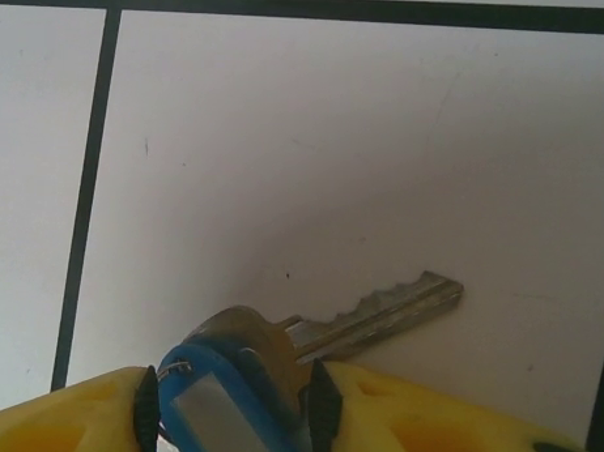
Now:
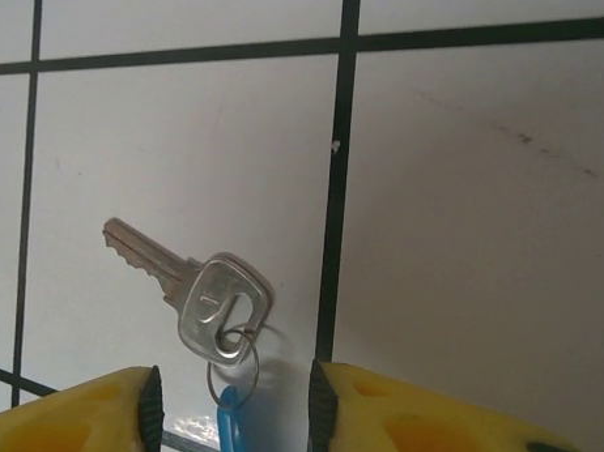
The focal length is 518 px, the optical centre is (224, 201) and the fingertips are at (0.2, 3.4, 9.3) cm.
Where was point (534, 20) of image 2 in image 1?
out of view
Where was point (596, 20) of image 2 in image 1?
out of view
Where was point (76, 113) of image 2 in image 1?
[185, 75]
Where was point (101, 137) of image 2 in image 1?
[227, 116]
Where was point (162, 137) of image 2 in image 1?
[340, 127]
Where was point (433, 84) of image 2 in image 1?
out of view
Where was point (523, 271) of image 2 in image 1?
out of view
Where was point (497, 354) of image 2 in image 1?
out of view
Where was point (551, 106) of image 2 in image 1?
out of view
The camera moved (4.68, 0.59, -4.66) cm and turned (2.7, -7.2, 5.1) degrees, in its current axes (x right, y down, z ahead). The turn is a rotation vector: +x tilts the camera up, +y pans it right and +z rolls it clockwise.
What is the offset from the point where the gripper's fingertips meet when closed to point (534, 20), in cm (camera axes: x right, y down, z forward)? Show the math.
Same point in image 1: out of view, so can't triangulate
Depth by eye: about 9.4 cm
Right of the camera = (x - centre x) * depth / focal length = (534 - 224) * 9.4 / 518 = 5.6 cm
Down from the camera = (y - centre y) * depth / focal length = (20 - 201) * 9.4 / 518 = -3.3 cm
Offset = (right, down, depth) - fingertips = (5.6, -3.3, 9.4) - (0.2, 3.4, 9.3) = (5.4, -6.7, 0.1) cm
Between the fingers? no
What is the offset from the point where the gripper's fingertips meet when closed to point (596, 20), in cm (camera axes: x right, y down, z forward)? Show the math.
Same point in image 1: out of view, so can't triangulate
Depth by eye: about 9.0 cm
Right of the camera = (x - centre x) * depth / focal length = (596 - 224) * 9.0 / 518 = 6.5 cm
Down from the camera = (y - centre y) * depth / focal length = (20 - 201) * 9.0 / 518 = -3.1 cm
Offset = (right, down, depth) - fingertips = (6.5, -3.1, 9.0) - (0.2, 3.4, 9.3) = (6.3, -6.5, -0.3) cm
Between the fingers? no
